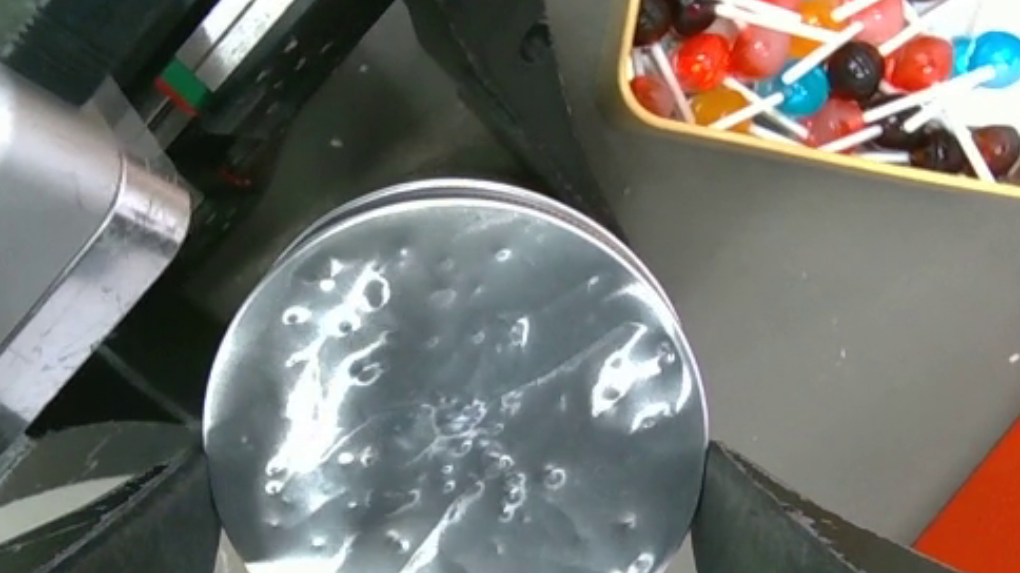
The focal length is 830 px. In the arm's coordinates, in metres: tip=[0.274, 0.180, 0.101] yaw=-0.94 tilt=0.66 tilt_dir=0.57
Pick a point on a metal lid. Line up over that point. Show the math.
Metal lid: at (454, 411)
Going straight down, the gripper lands at: (459, 462)
Error right in the picture ≈ -0.001 m
Error up in the picture ≈ 0.013 m
Picture right, in the arm's axes = (cos(yaw), sin(yaw)) = (cos(-0.94), sin(-0.94)) = (0.590, -0.808)
Picture up, in the arm's axes = (-sin(yaw), cos(yaw)) = (0.808, 0.590)
Move = error right · picture right + error up · picture up = -0.001 · (0.590, -0.808) + 0.013 · (0.808, 0.590) = (0.010, 0.008) m
Target = tip + move = (0.274, 0.180) + (0.010, 0.008) = (0.284, 0.188) m
Length of the move = √(0.010² + 0.008²) = 0.013 m
Lined up already (within 0.02 m)? 0.013 < 0.02, so yes
